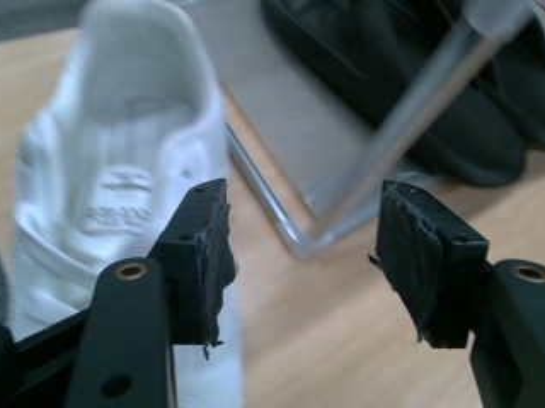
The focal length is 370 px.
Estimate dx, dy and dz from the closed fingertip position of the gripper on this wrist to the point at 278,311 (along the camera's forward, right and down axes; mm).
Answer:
(108, -5, 62)

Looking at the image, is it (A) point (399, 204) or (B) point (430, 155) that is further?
(B) point (430, 155)

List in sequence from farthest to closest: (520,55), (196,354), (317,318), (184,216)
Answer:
(520,55), (317,318), (196,354), (184,216)

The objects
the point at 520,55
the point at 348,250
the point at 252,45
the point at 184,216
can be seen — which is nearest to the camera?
the point at 184,216

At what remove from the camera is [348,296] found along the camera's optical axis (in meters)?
0.234

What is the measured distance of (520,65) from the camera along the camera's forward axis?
0.328m

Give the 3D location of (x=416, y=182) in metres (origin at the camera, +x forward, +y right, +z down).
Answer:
(0.278, 0.108, -0.016)

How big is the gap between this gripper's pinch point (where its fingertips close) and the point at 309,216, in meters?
0.138

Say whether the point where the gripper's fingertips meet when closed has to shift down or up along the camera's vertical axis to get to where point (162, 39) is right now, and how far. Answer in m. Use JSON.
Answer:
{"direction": "up", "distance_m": 0.089}

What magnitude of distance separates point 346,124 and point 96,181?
186 mm

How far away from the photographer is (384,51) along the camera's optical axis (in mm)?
269

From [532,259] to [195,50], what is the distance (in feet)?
0.923

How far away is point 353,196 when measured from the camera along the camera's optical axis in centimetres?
25.5

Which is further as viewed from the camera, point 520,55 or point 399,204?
point 520,55

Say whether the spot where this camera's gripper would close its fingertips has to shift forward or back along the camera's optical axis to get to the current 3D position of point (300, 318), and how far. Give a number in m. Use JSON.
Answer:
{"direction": "forward", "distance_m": 0.109}

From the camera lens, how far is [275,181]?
0.256 metres

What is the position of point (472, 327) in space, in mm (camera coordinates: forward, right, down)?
(77, 42, 26)

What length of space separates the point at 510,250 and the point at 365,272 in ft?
0.408

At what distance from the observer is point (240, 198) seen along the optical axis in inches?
9.72

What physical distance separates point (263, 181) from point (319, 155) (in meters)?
0.050

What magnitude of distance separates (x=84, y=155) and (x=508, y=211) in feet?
1.019

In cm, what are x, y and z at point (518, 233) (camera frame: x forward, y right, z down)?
(28.9, 19.2, 2.3)

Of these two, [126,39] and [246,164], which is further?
[246,164]

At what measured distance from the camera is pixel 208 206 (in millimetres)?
90

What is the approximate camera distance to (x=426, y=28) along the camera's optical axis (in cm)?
32.0

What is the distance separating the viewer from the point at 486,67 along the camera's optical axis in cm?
30.5

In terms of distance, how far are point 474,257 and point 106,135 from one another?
0.690 feet
